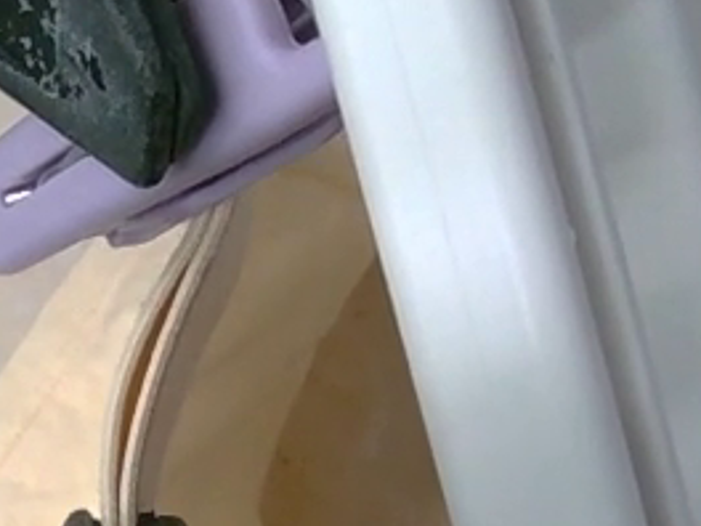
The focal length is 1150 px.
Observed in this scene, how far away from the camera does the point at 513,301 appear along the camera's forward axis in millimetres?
87

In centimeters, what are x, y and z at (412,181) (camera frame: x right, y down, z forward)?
(0.4, -0.6, 8.8)

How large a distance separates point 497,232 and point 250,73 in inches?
1.04

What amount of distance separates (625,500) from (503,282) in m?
0.018

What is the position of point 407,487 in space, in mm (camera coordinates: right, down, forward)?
(12, 52, 265)

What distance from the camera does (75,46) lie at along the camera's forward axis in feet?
0.319

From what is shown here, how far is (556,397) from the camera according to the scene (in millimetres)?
87

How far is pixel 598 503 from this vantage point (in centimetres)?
8.7

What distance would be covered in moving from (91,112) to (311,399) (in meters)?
0.182

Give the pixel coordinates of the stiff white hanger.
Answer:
[529, 213]

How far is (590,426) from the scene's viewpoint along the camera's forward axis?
0.285ft

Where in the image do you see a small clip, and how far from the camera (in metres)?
(211,134), 0.101 metres

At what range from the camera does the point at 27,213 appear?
120 millimetres

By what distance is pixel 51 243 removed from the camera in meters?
0.121

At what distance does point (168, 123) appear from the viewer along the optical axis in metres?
0.097
